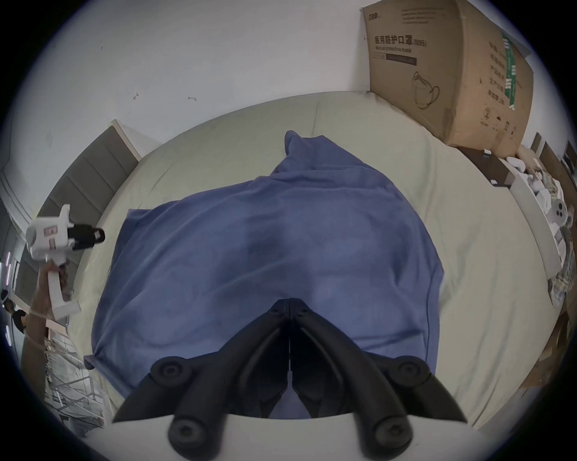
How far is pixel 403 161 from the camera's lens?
10.53 inches

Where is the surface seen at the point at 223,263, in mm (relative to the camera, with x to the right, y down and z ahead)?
(-82, 41, 203)

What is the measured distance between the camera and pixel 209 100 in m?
0.658

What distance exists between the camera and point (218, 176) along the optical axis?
350 mm

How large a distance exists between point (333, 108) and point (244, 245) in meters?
0.551

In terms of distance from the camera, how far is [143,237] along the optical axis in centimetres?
25.3

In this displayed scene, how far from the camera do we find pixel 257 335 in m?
0.068

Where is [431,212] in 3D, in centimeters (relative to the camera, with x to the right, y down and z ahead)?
(21.7, -2.7, 19.8)

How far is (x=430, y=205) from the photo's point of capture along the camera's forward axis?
20.6 cm

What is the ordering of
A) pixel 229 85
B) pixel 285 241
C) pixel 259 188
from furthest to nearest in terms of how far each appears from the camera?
pixel 229 85 > pixel 259 188 > pixel 285 241

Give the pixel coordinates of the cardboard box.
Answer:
(446, 75)

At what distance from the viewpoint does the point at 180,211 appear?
0.852ft

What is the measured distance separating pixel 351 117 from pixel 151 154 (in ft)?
3.589

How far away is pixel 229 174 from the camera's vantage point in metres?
0.341

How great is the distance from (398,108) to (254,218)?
2.259ft

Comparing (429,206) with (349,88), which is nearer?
(429,206)

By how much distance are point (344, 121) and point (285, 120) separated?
182mm

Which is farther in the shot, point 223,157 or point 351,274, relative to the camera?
point 223,157
